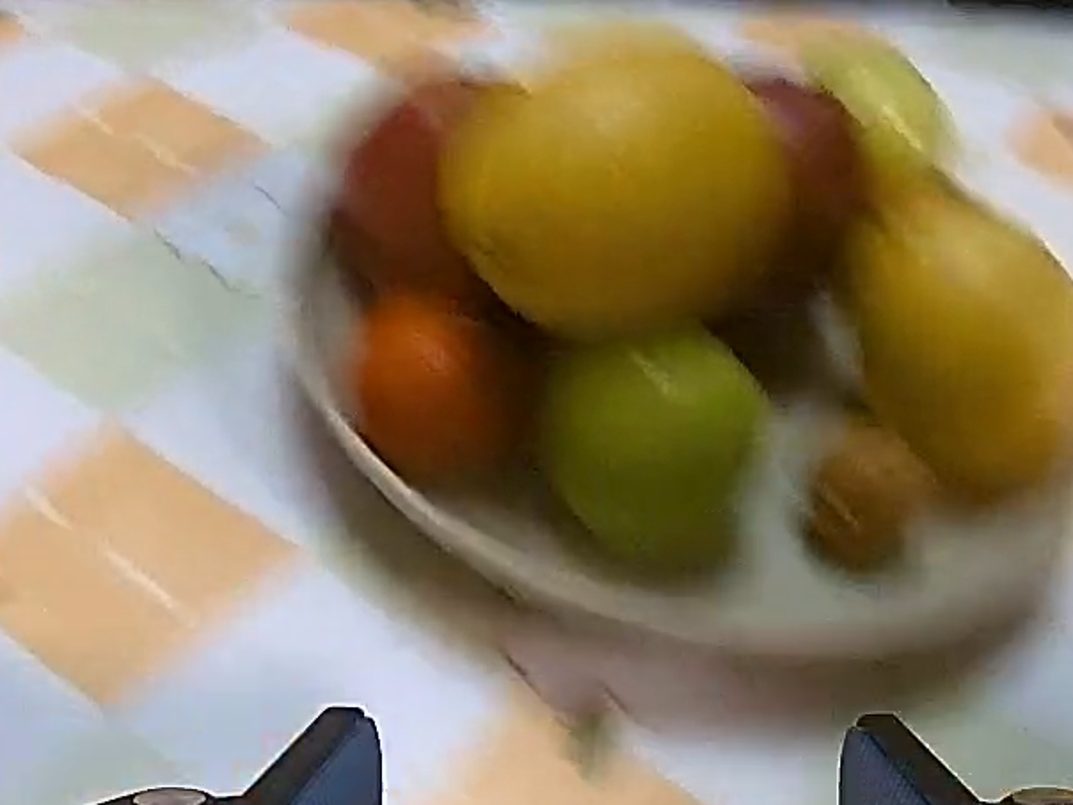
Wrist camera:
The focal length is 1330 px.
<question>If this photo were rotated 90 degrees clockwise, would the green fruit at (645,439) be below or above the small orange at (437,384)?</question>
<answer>below</answer>
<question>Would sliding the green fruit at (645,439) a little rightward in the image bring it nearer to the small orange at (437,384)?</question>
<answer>no</answer>
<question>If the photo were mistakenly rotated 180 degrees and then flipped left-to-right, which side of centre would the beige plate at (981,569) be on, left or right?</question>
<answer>right</answer>
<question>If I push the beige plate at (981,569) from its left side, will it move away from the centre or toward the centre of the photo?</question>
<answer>away from the centre</answer>
